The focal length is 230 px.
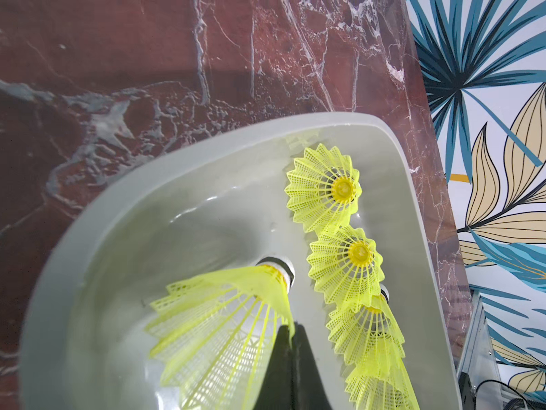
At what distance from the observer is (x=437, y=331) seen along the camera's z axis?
0.23 metres

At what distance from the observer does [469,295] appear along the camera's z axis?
49.8 centimetres

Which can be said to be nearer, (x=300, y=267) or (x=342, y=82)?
(x=300, y=267)

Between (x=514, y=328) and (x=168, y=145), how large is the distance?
2.657 ft

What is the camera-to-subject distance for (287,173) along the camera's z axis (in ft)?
0.62

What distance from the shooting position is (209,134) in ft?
0.53

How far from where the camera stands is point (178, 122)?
0.15m

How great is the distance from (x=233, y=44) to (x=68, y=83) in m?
0.11

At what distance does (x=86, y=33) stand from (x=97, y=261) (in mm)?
121

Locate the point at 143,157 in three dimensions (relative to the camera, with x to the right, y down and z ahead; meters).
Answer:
(-0.073, -0.025, 0.137)

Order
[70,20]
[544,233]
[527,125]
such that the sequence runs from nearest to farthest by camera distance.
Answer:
[70,20]
[527,125]
[544,233]

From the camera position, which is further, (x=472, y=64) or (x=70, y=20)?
(x=472, y=64)

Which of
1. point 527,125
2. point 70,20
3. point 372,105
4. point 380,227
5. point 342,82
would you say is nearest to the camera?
point 70,20

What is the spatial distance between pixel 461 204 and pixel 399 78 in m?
0.34

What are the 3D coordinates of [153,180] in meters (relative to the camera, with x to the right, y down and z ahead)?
(-0.040, -0.008, 0.081)

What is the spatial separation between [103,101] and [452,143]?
606 mm

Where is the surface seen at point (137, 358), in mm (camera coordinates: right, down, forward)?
(-68, 73, 122)

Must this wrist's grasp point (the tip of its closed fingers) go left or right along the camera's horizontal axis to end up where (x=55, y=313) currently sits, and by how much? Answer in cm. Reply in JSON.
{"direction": "left", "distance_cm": 6.5}

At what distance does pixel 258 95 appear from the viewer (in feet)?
0.62

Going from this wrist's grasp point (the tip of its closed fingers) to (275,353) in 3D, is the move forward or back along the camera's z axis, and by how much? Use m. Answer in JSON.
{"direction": "back", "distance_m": 0.019}

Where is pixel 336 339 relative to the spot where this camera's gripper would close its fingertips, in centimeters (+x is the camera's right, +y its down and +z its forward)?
(5.3, 6.7, 11.5)

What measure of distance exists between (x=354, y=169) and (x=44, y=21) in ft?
0.61

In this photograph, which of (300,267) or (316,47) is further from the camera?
(316,47)

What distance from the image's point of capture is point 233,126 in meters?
0.17

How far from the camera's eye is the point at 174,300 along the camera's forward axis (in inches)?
5.07

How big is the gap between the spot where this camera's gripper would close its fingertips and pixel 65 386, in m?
0.07

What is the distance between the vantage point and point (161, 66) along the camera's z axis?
0.15 meters
